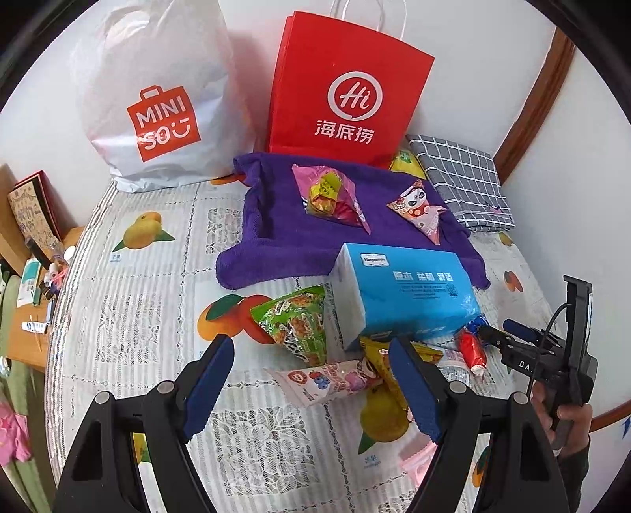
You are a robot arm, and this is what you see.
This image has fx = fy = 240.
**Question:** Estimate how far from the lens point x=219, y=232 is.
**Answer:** It's roughly 10.8 in from the lens.

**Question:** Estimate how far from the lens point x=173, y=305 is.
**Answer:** It's roughly 8.3 in from the lens.

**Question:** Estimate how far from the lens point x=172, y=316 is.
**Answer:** It's roughly 8.0 in from the lens.

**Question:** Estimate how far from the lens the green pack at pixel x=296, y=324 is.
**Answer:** It's roughly 7.1 in from the lens.

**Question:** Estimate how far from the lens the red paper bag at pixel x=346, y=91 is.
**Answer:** It's roughly 10.8 in from the lens.

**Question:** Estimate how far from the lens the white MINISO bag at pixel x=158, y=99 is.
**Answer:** It's roughly 7.5 in from the lens.

